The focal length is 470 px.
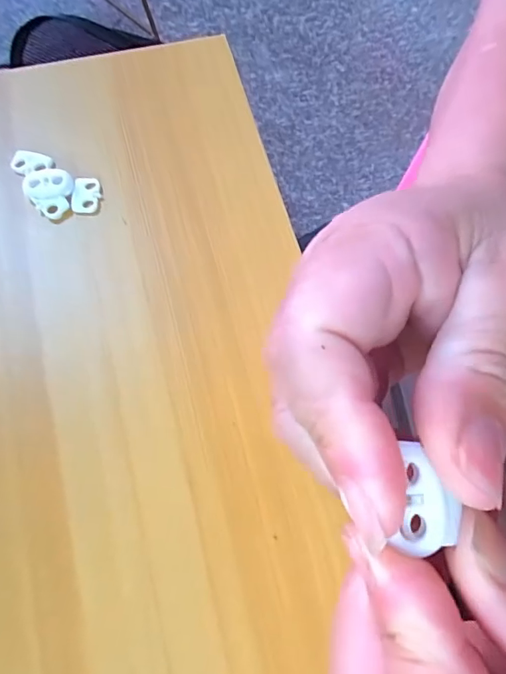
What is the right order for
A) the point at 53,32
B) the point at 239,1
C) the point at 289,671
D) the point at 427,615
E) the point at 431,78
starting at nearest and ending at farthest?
the point at 427,615 → the point at 289,671 → the point at 53,32 → the point at 431,78 → the point at 239,1

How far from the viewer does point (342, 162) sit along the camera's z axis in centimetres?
90.3

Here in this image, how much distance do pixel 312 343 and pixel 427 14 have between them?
126.1 centimetres

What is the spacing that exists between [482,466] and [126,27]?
1.236 meters

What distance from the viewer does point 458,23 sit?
103.7 cm

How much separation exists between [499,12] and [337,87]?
0.850 meters

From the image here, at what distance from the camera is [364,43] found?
3.325ft

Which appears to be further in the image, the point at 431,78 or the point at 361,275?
the point at 431,78

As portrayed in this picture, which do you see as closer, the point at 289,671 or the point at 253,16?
the point at 289,671

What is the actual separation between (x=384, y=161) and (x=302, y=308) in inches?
35.75

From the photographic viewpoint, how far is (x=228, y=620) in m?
0.168

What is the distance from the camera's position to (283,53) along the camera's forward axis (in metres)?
1.013

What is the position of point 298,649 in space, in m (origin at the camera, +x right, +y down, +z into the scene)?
(0.016, 0.108, 0.162)

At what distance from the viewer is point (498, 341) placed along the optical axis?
0.333ft

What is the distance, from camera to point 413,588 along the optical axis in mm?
87

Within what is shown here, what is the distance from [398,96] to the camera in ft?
3.170

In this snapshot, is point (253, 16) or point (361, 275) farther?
point (253, 16)

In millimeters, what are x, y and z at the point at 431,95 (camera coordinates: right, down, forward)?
(367, -498, 966)

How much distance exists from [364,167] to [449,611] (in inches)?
35.98

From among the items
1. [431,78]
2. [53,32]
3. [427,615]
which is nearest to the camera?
[427,615]

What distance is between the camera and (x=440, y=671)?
81mm

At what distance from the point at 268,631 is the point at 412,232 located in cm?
14.4

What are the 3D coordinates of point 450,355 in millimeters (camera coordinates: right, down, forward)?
(43, 4, 102)
